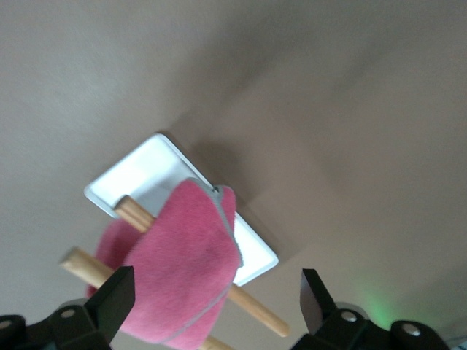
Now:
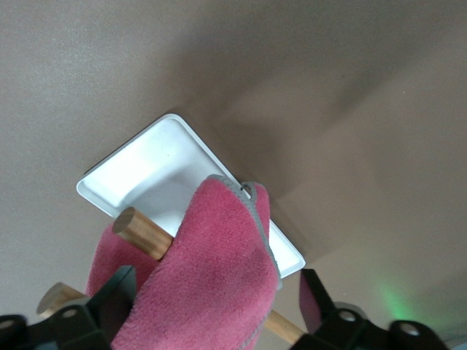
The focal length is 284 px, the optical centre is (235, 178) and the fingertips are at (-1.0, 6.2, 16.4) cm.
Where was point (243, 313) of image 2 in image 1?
[209, 278]
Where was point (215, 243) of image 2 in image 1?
[186, 223]
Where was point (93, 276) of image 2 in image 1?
[99, 254]
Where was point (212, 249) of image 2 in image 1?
[184, 227]
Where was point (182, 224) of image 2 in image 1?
[161, 208]
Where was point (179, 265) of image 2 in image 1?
[158, 235]
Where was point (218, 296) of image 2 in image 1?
[188, 262]
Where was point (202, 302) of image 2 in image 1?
[176, 265]
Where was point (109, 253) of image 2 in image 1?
[110, 240]
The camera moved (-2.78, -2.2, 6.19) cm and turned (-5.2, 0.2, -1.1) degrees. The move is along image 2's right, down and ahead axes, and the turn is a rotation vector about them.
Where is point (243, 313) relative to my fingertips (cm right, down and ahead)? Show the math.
Match in image 1: (209, 278)
Lens distortion: small
Without the rotation = (209, 278) rotated by (5.2, -0.2, 1.1) degrees = (207, 249)
Shift in y = 249 - 313 = -64 px
Pixels from centre = 249 - 178 = 71 px
Depth = (focal length * move down - pixels from centre * move ahead) / shift = (284 * (-2.2) - 71 * 6.19) / (-64) = (-624.8 - 439.49) / (-64) = -1064.29 / (-64) = 16.6 cm
Right of the camera = (x - centre x) * depth / focal length = (243 - 235) * 16.6 / 284 = 0.5 cm
Down from the camera = (y - centre y) * depth / focal length = (313 - 178) * 16.6 / 284 = 7.9 cm
From the fingertips = (right, down, depth) - fingertips = (0.5, 7.9, 16.6) - (-1.0, 6.2, 16.4) = (1.5, 1.7, 0.2) cm
Would closing now pinch that exact spot? maybe
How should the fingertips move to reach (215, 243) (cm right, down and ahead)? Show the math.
Match in image 1: (186, 223)
Lens distortion: small
Without the rotation = (186, 223) rotated by (5.2, -0.2, 1.1) degrees = (185, 196)
Shift in y = 196 - 243 = -47 px
Pixels from centre = 196 - 178 = 18 px
Depth = (focal length * move down - pixels from centre * move ahead) / shift = (284 * (-2.2) - 18 * 6.19) / (-47) = (-624.8 - 111.42) / (-47) = -736.22 / (-47) = 15.7 cm
Right of the camera = (x - centre x) * depth / focal length = (215 - 235) * 15.7 / 284 = -1.1 cm
Down from the camera = (y - centre y) * depth / focal length = (243 - 178) * 15.7 / 284 = 3.6 cm
From the fingertips = (right, down, depth) - fingertips = (-1.1, 3.6, 15.7) - (-1.0, 6.2, 16.4) = (-0.1, -2.6, -0.7) cm
Would closing now pinch that exact spot? no
